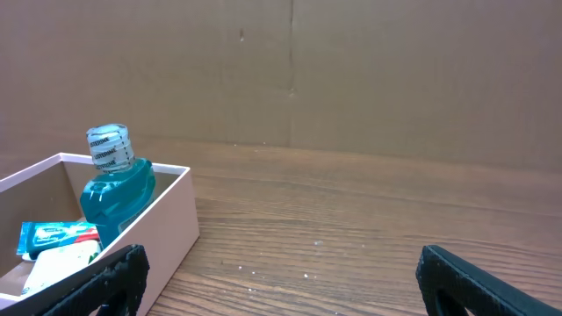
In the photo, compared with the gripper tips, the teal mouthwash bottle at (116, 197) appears higher.
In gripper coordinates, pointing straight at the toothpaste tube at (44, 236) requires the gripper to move down.
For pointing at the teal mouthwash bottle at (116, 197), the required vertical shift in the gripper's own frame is down.
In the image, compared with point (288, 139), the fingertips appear lower.
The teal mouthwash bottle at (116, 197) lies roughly 20 cm from the fingertips.
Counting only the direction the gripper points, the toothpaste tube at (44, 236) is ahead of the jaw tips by 17 cm.
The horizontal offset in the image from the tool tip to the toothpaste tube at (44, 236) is 26 cm left.
